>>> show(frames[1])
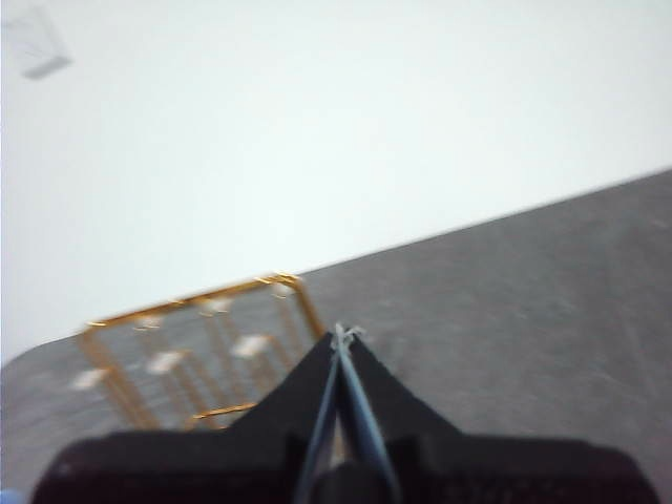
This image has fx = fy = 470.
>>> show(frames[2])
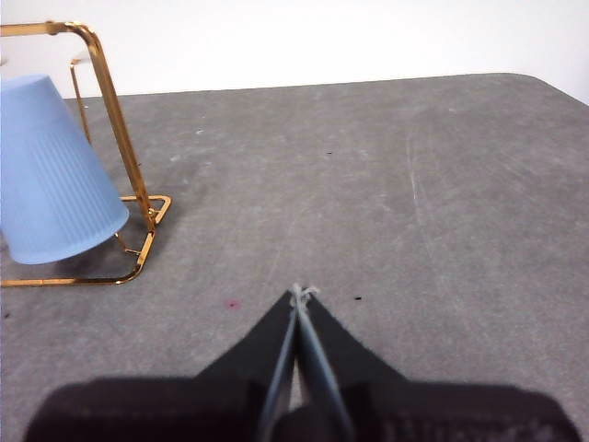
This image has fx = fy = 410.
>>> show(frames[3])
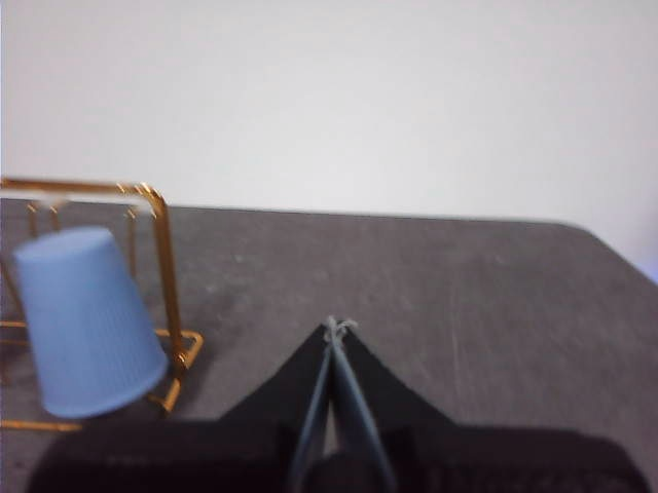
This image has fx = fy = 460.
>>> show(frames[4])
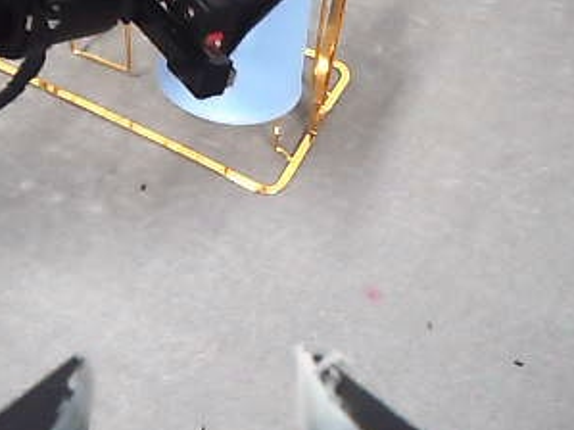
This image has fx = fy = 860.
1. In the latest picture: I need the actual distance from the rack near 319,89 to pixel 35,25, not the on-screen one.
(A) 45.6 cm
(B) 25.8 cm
(B)
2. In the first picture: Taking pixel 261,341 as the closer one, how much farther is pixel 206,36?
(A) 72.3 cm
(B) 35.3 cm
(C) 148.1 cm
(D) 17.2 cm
(B)
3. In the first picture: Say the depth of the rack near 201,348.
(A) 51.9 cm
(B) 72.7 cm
(B)
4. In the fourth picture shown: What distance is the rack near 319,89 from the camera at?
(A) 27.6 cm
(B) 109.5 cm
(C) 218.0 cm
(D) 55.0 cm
(D)
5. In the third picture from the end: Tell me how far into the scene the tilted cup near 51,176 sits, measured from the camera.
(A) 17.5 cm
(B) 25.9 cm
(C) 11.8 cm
(B)
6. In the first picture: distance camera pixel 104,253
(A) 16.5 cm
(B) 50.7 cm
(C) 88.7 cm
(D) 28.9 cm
(C)
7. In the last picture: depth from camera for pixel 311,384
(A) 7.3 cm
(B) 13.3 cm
(B)
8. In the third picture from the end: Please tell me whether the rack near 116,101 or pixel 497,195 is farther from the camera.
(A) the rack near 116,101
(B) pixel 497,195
(B)
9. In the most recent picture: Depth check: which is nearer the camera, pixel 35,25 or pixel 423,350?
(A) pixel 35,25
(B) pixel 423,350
(A)
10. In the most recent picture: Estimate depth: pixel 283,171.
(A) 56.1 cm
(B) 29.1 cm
(A)
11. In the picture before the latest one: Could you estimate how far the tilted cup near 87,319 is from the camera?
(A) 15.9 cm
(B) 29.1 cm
(B)
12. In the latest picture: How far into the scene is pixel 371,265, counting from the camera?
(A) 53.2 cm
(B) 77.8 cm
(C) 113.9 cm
(A)
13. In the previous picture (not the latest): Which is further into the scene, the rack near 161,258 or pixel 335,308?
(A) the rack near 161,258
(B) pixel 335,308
(B)
